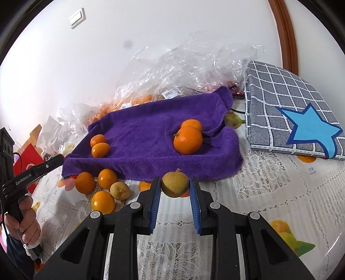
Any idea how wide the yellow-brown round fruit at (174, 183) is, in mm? roughly 24 mm
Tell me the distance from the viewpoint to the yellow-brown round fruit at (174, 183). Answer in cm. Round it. Depth: 11 cm.
